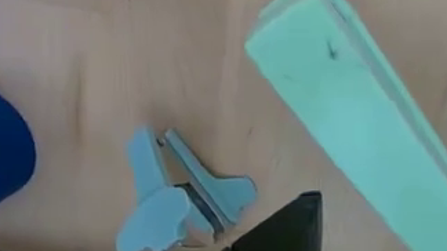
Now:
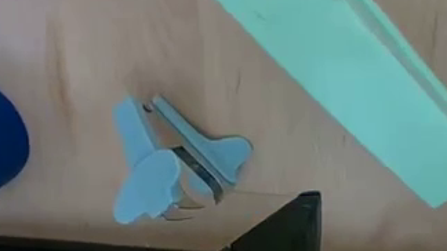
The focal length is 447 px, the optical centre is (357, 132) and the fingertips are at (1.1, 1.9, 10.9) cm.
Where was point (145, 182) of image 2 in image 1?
[152, 217]
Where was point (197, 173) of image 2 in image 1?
[201, 210]
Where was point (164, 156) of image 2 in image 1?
[176, 194]
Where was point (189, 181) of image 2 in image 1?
[194, 219]
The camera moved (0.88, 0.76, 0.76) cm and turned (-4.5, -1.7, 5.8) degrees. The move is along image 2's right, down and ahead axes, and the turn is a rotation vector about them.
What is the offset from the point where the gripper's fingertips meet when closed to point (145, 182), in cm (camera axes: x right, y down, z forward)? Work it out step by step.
In image 1: (152, 217)
Lens distortion: small
Without the rotation = (152, 217) rotated by (4.5, 1.7, -5.8) degrees = (178, 199)
Shift in x = 178 − 145 = 33 px
Pixels from centre = 178 − 357 = -179 px
Depth = (focal length × move right − pixels from centre × move ahead) / shift = (447 × 0.88 − (-179) × 0.76) / 33 = (393.36 − (-136.04)) / 33 = 529.4 / 33 = 16.0 cm
Right of the camera = (x − centre x) × depth / focal length = (145 − 357) × 16.0 / 447 = -7.6 cm
Down from the camera = (y − centre y) × depth / focal length = (182 − 132) × 16.0 / 447 = 1.8 cm
From the fingertips = (right, down, depth) − fingertips = (-7.6, 1.8, 16.0) − (1.1, 1.9, 10.9) = (-8.7, -0.1, 5.1) cm
If I closed now, would that point be between the fingertips? no
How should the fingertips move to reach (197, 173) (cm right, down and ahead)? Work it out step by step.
In image 1: (201, 210)
Lens distortion: small
Without the rotation = (201, 210) rotated by (4.5, 1.7, -5.8) degrees = (224, 188)
Shift in x = 224 − 197 = 27 px
Pixels from centre = 224 − 357 = -133 px
Depth = (focal length × move right − pixels from centre × move ahead) / shift = (447 × 0.88 − (-133) × 0.76) / 27 = (393.36 − (-101.08)) / 27 = 494.44 / 27 = 18.3 cm
Right of the camera = (x − centre x) × depth / focal length = (197 − 357) × 18.3 / 447 = -6.6 cm
Down from the camera = (y − centre y) × depth / focal length = (173 − 132) × 18.3 / 447 = 1.7 cm
From the fingertips = (right, down, depth) − fingertips = (-6.6, 1.7, 18.3) − (1.1, 1.9, 10.9) = (-7.7, -0.2, 7.4) cm
If I closed now, would that point be between the fingertips? no
